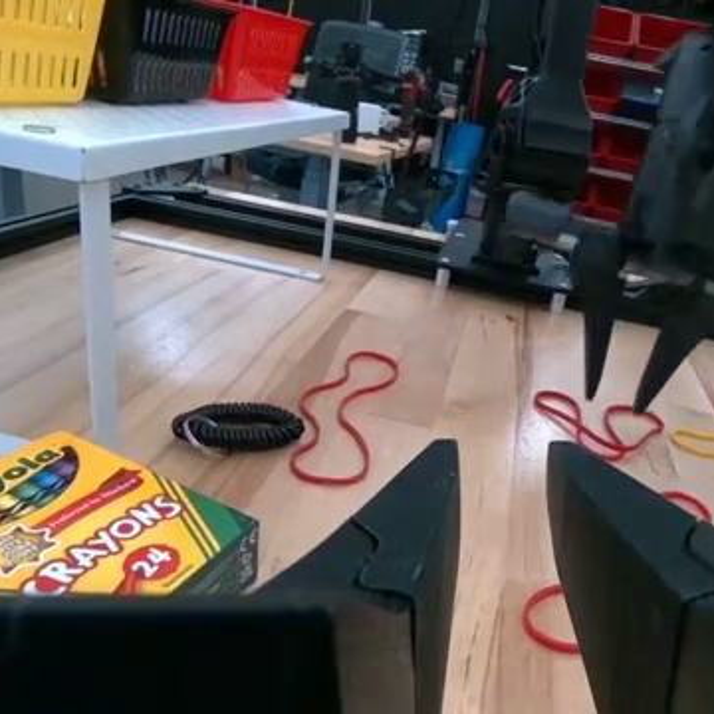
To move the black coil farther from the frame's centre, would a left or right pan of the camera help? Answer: Right
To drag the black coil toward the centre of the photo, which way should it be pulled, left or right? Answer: Right
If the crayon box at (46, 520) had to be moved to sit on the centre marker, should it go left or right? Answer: Right
